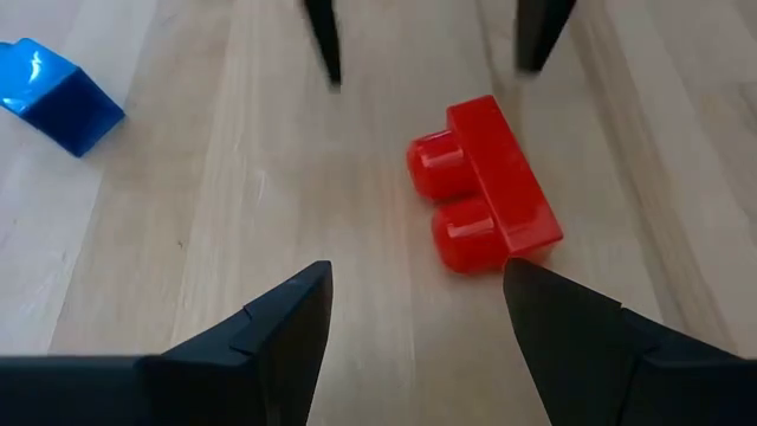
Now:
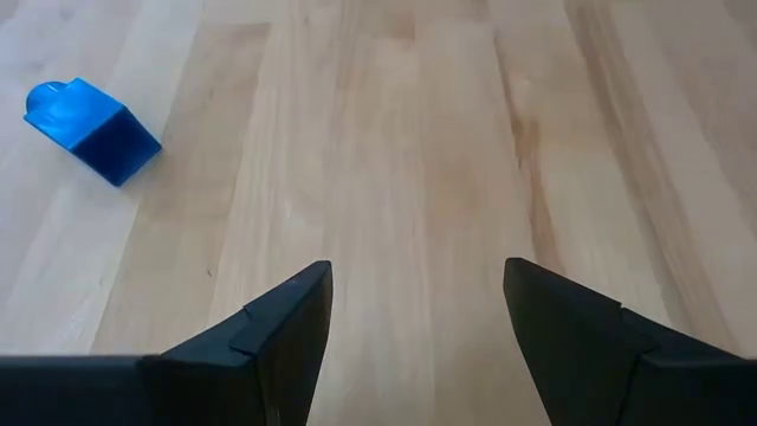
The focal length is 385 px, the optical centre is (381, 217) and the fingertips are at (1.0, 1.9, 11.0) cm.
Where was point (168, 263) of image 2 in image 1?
[136, 234]
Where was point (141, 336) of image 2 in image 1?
[109, 310]
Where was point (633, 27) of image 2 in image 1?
out of view
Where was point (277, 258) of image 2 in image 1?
[251, 230]
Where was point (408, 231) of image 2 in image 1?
[387, 201]
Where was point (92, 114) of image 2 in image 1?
[44, 76]
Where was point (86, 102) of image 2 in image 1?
[37, 63]
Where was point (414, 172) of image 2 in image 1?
[393, 139]
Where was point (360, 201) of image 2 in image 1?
[336, 171]
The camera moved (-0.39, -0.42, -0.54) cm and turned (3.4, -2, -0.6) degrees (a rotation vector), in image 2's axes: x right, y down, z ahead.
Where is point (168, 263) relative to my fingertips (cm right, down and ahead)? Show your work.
In image 1: (136, 234)
Lens distortion: small
Without the rotation = (136, 234) rotated by (-3.4, 2, 0.6) degrees = (153, 254)
Shift in x = 153 - 168 = -15 px
Pixels from centre = 153 - 381 = -228 px
Depth = (focal length * move right - pixels from centre * move ahead) / shift = (385 * (-0.39) - (-228) * (-0.54)) / (-15) = (-150.15 - 123.12) / (-15) = -273.27 / (-15) = 18.2 cm
Right of the camera = (x - centre x) * depth / focal length = (168 - 381) * 18.2 / 385 = -10.1 cm
Down from the camera = (y - centre y) * depth / focal length = (263 - 217) * 18.2 / 385 = 2.2 cm
Offset = (right, down, depth) - fingertips = (-10.1, 2.2, 18.2) - (1.0, 1.9, 11.0) = (-11.1, 0.3, 7.2) cm
Between the fingers? no
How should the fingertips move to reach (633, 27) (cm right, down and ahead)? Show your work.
In image 1: out of view, so can't triangulate
Depth: about 22.8 cm
Right of the camera: about 15.1 cm
Down from the camera: about -11.4 cm
Offset = (right, down, depth) - fingertips = (15.1, -11.4, 22.8) - (1.0, 1.9, 11.0) = (14.1, -13.3, 11.8) cm
Between the fingers? no
